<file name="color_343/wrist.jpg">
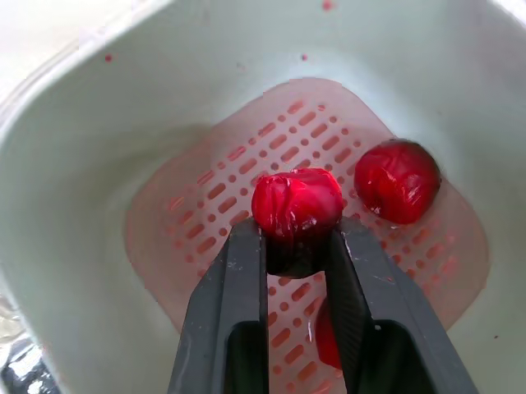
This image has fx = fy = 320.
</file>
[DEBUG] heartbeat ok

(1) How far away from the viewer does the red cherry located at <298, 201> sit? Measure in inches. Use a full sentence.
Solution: Looking through the camera, the red cherry located at <298, 201> is about 3.0in away.
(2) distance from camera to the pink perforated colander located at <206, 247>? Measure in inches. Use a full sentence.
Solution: The camera depth at the pink perforated colander located at <206, 247> is 5.1in.
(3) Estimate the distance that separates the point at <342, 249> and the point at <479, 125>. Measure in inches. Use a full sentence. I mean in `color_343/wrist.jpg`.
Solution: In the real scene, the point at <342, 249> and the point at <479, 125> are separated by 2.7in, point to point.
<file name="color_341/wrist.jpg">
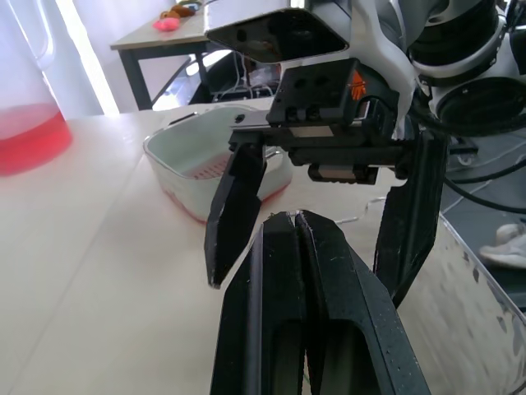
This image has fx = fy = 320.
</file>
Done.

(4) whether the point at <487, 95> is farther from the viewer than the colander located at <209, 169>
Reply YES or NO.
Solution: NO
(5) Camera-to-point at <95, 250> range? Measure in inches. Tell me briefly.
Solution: The depth of the point at <95, 250> is 14.1in.
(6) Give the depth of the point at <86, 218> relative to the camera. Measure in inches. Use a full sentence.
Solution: From the viewpoint of this photo, the point at <86, 218> is 15.9in away.
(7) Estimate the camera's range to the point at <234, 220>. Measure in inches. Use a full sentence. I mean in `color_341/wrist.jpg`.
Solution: As far as I can tell, the point at <234, 220> is 6.3in from the camera.
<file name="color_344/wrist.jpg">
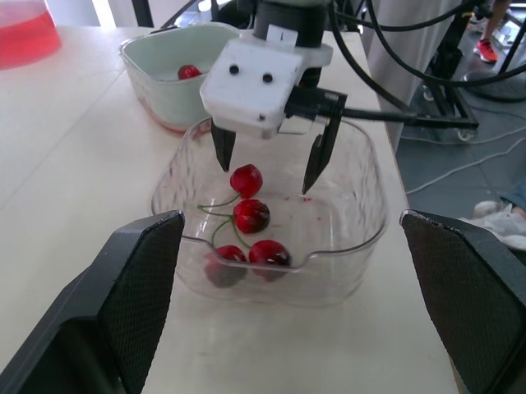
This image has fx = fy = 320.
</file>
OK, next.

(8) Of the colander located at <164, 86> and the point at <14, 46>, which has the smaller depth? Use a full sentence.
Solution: Of the colander located at <164, 86> and the point at <14, 46>, the one in front from the camera's view is the colander located at <164, 86>.
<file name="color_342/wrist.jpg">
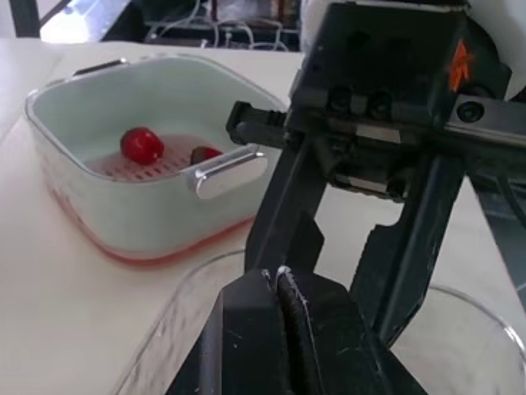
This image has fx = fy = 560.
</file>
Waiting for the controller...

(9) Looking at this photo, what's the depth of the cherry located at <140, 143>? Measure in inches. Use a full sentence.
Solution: As far as I can tell, the cherry located at <140, 143> is 16.2in from the camera.
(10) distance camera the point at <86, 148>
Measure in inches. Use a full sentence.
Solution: The camera sees the point at <86, 148> at a depth of 16.5in.
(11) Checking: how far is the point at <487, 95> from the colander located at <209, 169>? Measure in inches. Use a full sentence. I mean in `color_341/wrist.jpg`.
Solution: The point at <487, 95> and the colander located at <209, 169> sit about 12.4in from each other.
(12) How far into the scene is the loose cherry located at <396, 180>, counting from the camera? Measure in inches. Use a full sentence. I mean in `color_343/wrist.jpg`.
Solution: Measured from the camera, the loose cherry located at <396, 180> is 4.6in away.
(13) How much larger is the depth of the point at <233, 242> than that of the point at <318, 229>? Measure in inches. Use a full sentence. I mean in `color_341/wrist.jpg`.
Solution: The depth offset of the point at <233, 242> relative to the point at <318, 229> is 3.2in.
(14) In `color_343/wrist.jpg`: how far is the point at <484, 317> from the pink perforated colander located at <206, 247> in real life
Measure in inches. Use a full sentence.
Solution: Measured point to point, the pink perforated colander located at <206, 247> and the point at <484, 317> are 4.1in apart.
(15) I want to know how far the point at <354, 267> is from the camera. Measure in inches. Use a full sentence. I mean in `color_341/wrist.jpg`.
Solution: In camera coordinates, the point at <354, 267> has a depth of 2.6in.
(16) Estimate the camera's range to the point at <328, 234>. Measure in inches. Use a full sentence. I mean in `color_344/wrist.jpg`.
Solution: The range from the camera to the point at <328, 234> is 10.9in.
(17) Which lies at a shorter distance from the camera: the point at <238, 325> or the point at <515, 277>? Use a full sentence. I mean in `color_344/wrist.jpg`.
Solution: When the point at <238, 325> and the point at <515, 277> are compared by distance to the camera, the closer is the point at <515, 277>.
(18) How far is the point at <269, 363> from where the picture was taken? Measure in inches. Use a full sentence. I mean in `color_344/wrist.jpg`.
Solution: The point at <269, 363> has a depth from the camera of 8.1in.
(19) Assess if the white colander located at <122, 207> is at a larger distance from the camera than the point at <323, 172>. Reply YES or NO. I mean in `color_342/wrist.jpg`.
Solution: YES
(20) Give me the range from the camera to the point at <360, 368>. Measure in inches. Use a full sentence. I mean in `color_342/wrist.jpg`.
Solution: The image puts the point at <360, 368> at a depth of 2.5in.
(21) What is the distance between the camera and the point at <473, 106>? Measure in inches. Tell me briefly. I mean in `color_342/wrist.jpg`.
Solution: Measured from the camera, the point at <473, 106> is 5.8in away.
